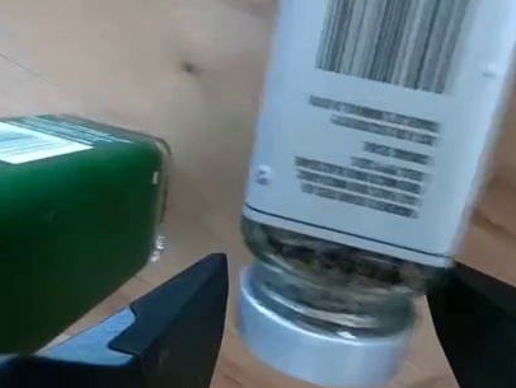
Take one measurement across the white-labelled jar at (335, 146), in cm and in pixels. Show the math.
True span ≈ 4.4 cm
Endpoints: (257, 121), (478, 192)
Apparent span = sqrt((478 - 257)^2 + (192 - 121)^2) = 232 px
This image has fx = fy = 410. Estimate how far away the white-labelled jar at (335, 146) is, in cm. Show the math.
Distance from the camera = focal length * true span / apparent span = 410 * 4.4 / 232 = 7.8 cm
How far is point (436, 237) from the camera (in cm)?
7.7
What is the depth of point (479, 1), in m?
0.07
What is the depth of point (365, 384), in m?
0.09
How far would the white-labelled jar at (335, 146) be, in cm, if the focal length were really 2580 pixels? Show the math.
Distance from the camera = focal length * true span / apparent span = 2580 * 4.4 / 232 = 48.9 cm
